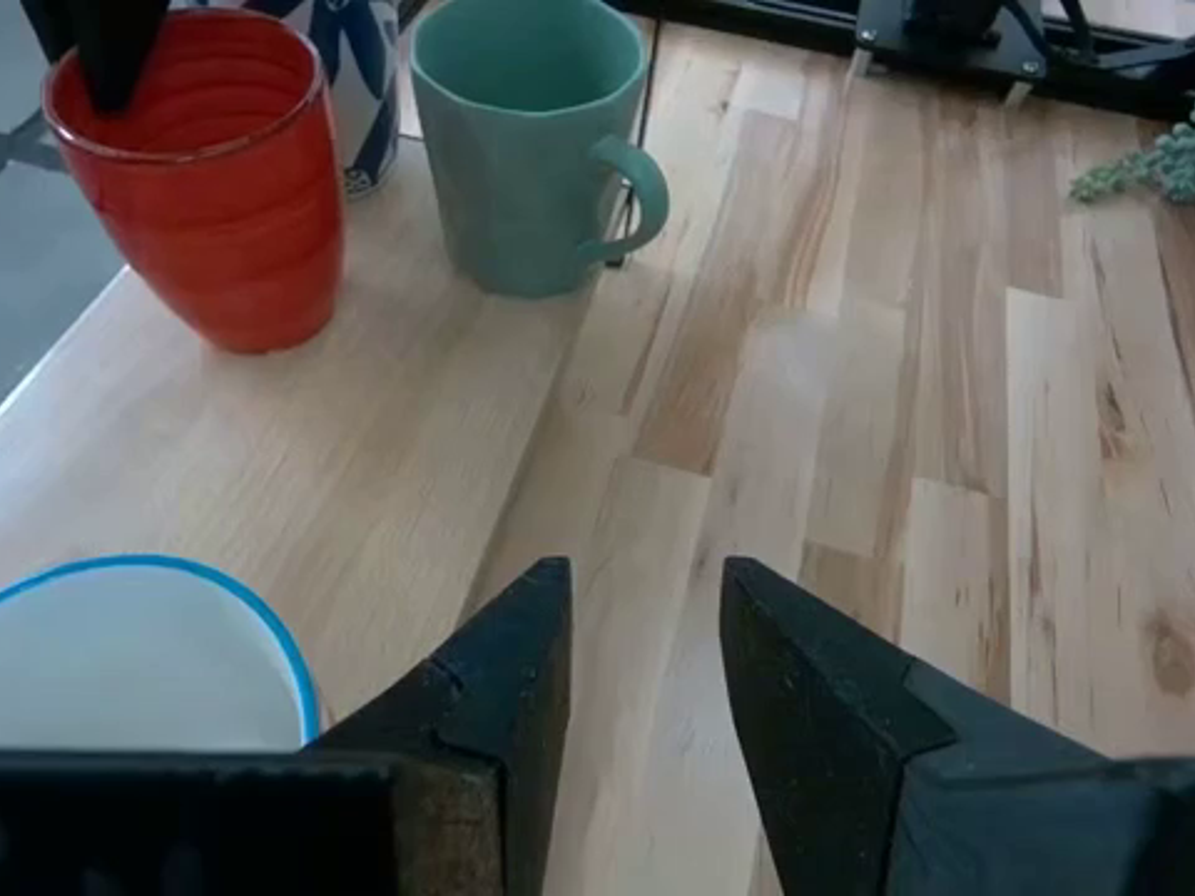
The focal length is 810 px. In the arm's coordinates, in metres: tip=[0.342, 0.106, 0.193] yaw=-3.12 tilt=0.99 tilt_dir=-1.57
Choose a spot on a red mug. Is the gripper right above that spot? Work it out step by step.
Red mug: at (205, 170)
Where the gripper would land: (599, 870)
Offset right in the image ≈ -0.128 m
Offset up in the image ≈ 0.172 m
Image right, in the arm's axes = (cos(yaw), sin(yaw)) = (cos(-3.12), sin(-3.12)) = (-1.000, -0.022)
Image up, in the arm's axes = (-sin(yaw), cos(yaw)) = (0.022, -1.000)
Move = offset right · image right + offset up · image up = -0.128 · (-1.000, -0.022) + 0.172 · (0.022, -1.000) = (0.132, -0.169) m
New position = tip + move = (0.342, 0.106) + (0.132, -0.169) = (0.474, -0.063) m
Distance to move = √(0.132² + (-0.169)²) = 0.214 m
Lined up (within 0.02 m)? 0.214 ≥ 0.02, so no
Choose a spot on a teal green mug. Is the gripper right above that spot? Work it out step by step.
Teal green mug: at (531, 65)
Where the gripper would land: (599, 870)
Offset right in the image ≈ -0.031 m
Offset up in the image ≈ 0.281 m
Image right, in the arm's axes = (cos(yaw), sin(yaw)) = (cos(-3.12), sin(-3.12)) = (-1.000, -0.022)
Image up, in the arm's axes = (-sin(yaw), cos(yaw)) = (0.022, -1.000)
Move = offset right · image right + offset up · image up = -0.031 · (-1.000, -0.022) + 0.281 · (0.022, -1.000) = (0.037, -0.280) m
New position = tip + move = (0.342, 0.106) + (0.037, -0.280) = (0.379, -0.174) m
Distance to move = √(0.037² + (-0.280)²) = 0.282 m
Lined up (within 0.02 m)? 0.282 ≥ 0.02, so no
